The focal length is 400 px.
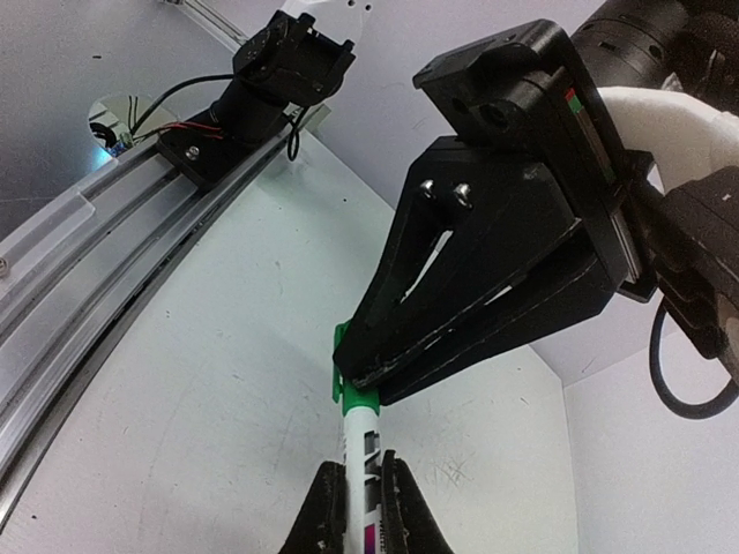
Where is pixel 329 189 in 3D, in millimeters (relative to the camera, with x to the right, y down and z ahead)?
(-40, -114, 497)

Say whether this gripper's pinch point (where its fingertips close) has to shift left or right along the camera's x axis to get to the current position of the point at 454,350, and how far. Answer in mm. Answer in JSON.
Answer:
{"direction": "right", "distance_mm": 24}

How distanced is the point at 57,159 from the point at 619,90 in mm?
337

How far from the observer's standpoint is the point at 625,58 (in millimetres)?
102

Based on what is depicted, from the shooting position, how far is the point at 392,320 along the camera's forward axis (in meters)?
0.110

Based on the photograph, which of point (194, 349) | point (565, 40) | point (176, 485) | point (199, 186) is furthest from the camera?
point (199, 186)

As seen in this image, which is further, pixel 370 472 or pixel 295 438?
pixel 295 438

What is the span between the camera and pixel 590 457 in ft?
2.062

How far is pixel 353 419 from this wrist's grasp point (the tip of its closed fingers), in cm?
1.7

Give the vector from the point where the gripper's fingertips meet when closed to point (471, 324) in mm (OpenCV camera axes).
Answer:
(29, -38, 15)

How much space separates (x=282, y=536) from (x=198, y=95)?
429 millimetres

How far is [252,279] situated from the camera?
0.335m

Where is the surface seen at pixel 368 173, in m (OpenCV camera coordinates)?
(0.012, -0.160, 0.592)

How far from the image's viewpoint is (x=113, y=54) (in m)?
0.324

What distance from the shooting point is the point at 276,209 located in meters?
0.407

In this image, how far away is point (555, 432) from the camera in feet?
2.029

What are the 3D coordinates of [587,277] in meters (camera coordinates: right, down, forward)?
(0.062, 0.000, 0.097)

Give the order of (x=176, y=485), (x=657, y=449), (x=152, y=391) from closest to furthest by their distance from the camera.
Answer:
(x=176, y=485) < (x=152, y=391) < (x=657, y=449)

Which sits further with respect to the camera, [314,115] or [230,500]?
[314,115]

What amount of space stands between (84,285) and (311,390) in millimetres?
192

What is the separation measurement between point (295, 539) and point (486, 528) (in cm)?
41.2

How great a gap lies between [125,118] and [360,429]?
349 millimetres

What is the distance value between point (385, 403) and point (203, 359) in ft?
0.618

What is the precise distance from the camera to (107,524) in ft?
0.529

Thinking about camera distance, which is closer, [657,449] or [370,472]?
[370,472]

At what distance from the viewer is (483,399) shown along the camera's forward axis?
497 millimetres

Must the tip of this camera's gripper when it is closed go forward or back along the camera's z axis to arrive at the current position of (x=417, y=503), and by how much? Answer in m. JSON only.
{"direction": "back", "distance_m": 0.022}
